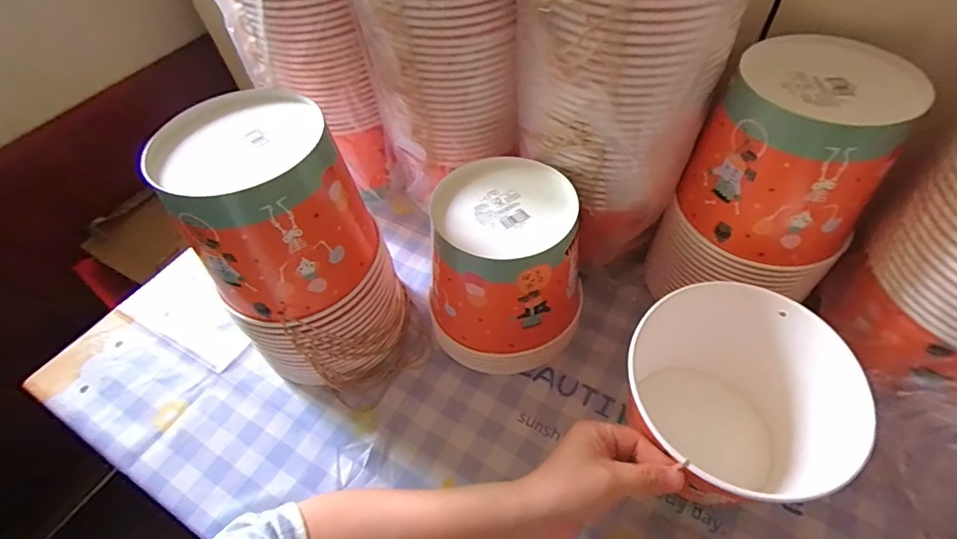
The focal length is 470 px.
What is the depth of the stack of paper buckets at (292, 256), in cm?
44.2
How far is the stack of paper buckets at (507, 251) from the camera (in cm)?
47.7
